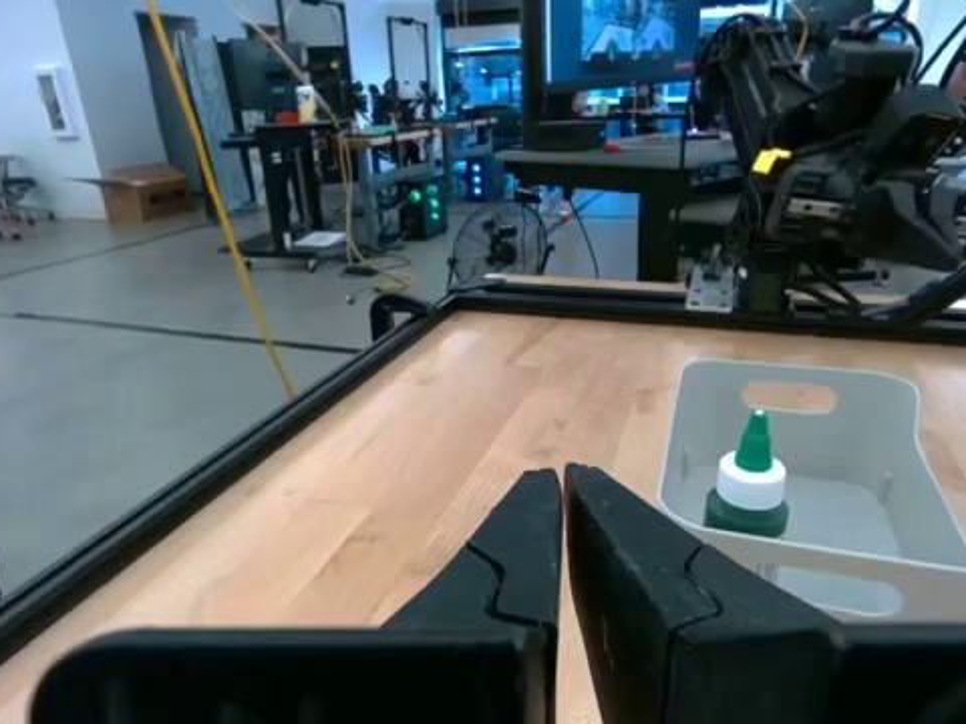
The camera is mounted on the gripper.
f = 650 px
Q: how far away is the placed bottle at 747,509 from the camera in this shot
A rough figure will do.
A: 279 millimeters
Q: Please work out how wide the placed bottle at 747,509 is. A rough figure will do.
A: 28 millimeters
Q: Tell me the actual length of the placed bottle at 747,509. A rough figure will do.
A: 53 millimeters
